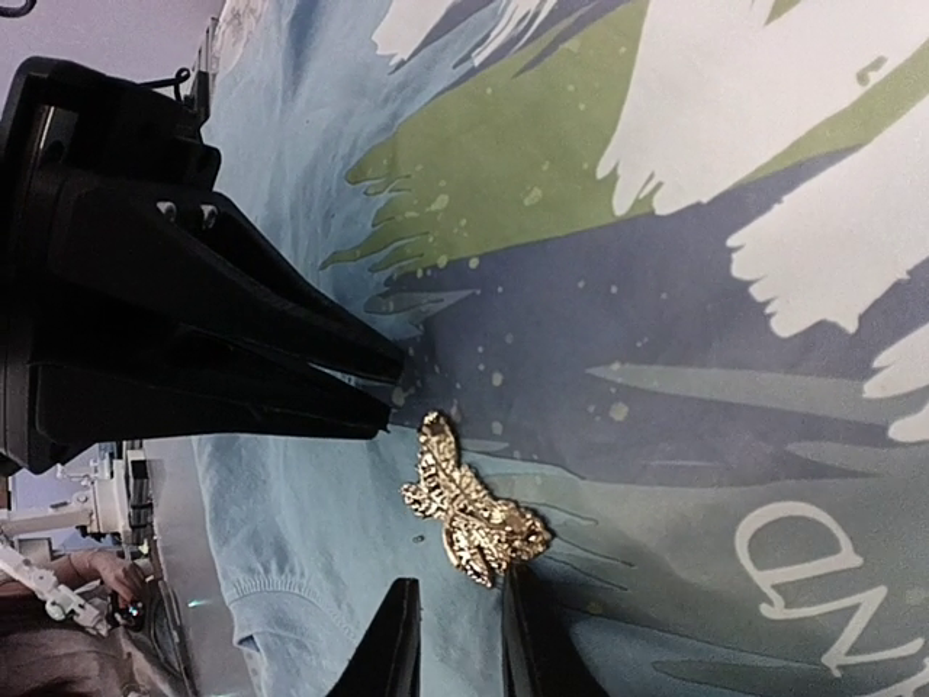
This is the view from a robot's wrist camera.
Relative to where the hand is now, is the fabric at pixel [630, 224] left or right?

right

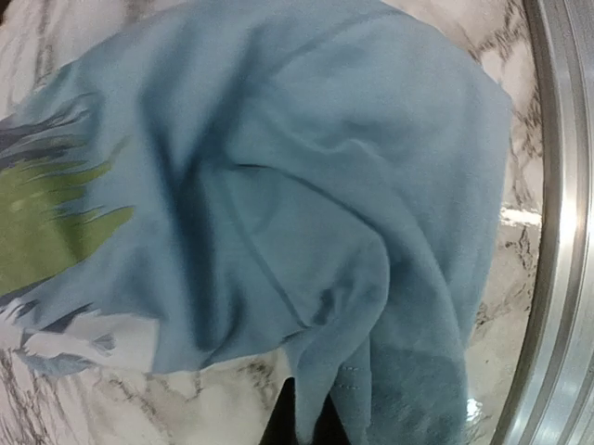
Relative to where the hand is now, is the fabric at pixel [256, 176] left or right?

left

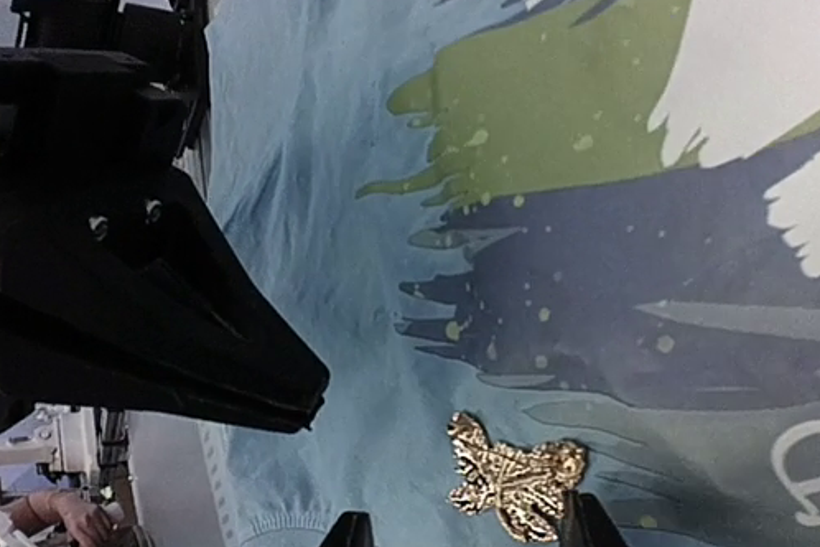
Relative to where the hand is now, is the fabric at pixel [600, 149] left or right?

right

